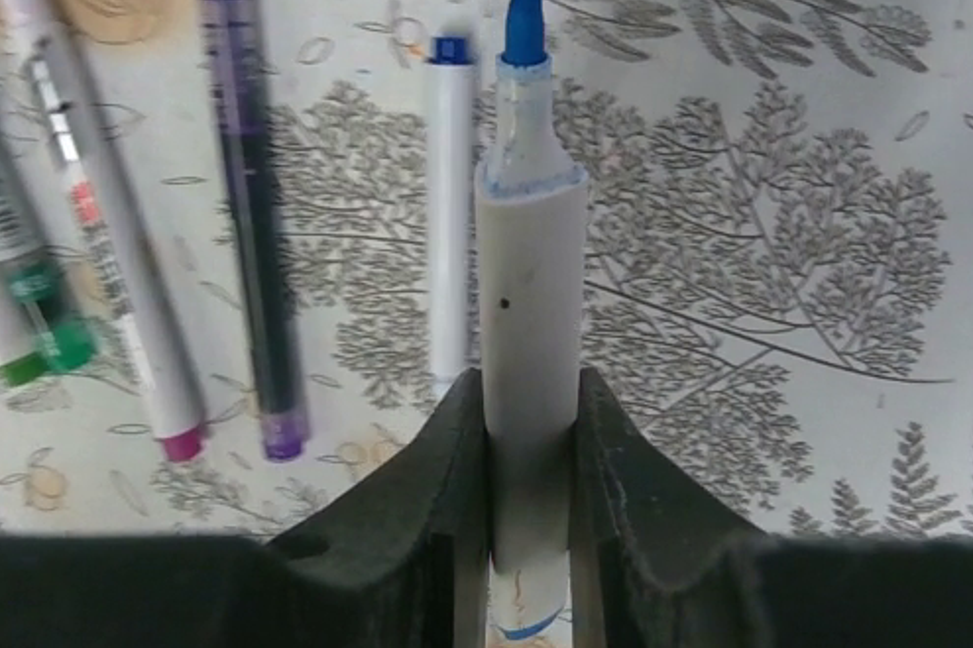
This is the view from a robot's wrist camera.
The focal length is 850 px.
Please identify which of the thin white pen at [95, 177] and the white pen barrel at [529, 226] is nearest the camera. The white pen barrel.
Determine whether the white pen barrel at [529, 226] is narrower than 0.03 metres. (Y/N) Y.
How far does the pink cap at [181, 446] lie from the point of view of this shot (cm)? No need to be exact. Around 20 centimetres.
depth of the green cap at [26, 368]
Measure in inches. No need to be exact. Around 8 inches.
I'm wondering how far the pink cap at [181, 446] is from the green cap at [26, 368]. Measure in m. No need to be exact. Around 0.04 metres.
